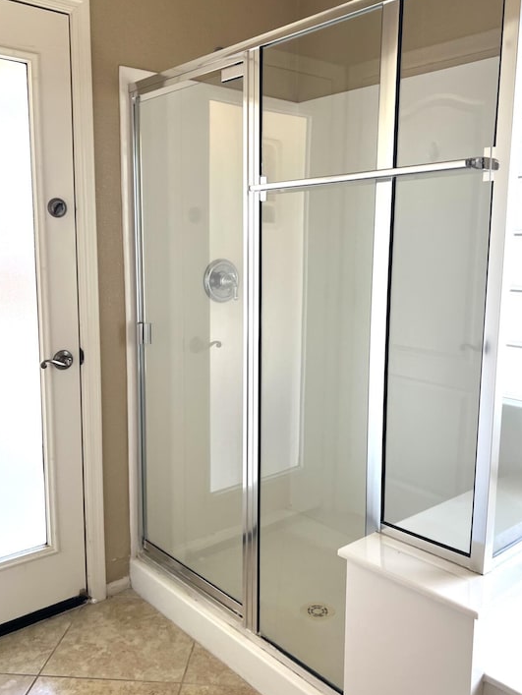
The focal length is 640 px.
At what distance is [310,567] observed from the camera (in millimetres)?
2088

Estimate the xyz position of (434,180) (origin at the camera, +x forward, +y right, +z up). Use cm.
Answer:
(146, 40, 38)

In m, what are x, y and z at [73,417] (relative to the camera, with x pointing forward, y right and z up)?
(2.37, -0.69, -0.26)

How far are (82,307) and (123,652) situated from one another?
47.1 inches

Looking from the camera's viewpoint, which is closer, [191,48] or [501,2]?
[501,2]

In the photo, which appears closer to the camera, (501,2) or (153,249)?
(501,2)

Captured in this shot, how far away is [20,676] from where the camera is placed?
2075mm

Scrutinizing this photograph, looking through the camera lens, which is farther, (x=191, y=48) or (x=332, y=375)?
(x=191, y=48)

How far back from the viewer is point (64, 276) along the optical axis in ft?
7.47

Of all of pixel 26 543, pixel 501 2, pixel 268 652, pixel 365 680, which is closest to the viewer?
pixel 501 2

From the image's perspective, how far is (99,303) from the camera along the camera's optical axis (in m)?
2.39

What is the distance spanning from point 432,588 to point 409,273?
73cm

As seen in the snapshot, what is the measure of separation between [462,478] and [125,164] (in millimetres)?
1635

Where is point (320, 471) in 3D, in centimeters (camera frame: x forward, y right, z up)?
(216, 20, -42)

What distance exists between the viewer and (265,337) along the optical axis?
79.3 inches

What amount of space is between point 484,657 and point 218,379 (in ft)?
3.99

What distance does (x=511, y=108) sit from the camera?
126 cm

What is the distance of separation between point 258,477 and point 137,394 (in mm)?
704

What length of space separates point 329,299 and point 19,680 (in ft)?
5.13

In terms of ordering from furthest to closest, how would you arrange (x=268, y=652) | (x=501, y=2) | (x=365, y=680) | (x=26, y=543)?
(x=26, y=543), (x=268, y=652), (x=365, y=680), (x=501, y=2)

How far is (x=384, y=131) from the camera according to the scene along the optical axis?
1.51m

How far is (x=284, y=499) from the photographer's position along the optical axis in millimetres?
2134

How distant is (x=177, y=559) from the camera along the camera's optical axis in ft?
8.01
